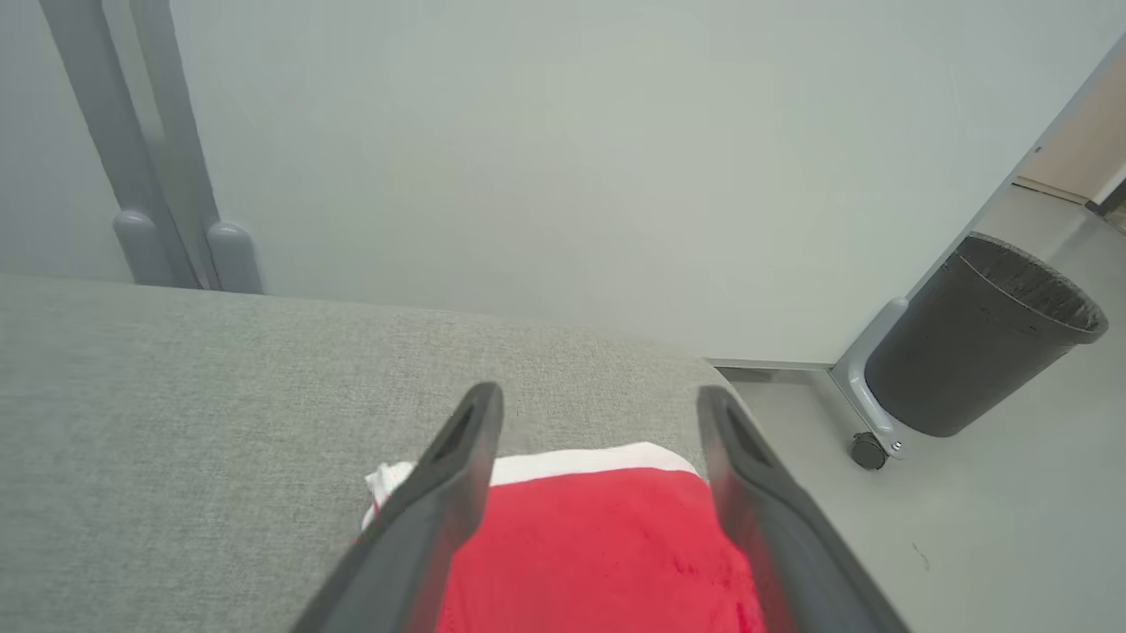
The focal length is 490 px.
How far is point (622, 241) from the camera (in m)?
0.629
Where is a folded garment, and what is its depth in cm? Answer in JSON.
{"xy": [592, 579], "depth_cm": 18.6}
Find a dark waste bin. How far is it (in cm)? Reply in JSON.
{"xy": [981, 341], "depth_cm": 78.8}
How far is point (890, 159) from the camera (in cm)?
61.4
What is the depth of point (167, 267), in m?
0.541
